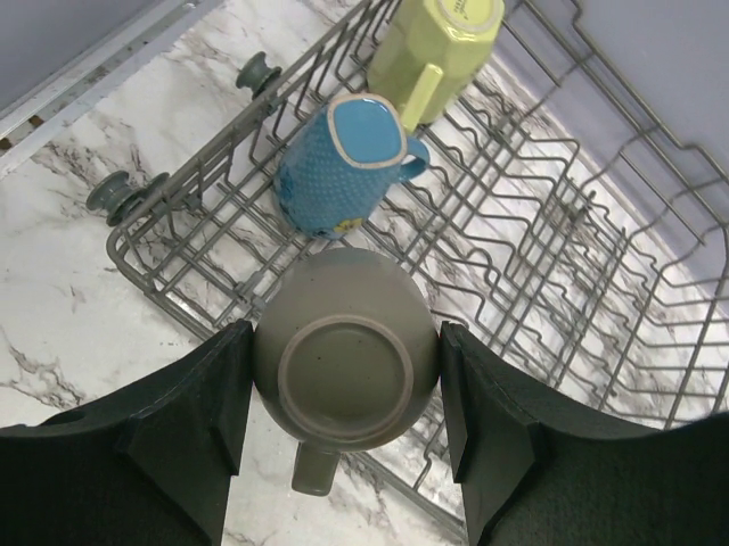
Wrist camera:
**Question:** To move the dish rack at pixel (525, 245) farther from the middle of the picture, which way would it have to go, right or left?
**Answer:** Right.

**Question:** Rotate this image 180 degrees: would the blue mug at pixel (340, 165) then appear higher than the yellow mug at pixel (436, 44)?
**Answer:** Yes.

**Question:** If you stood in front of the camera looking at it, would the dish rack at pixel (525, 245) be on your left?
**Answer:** Yes.

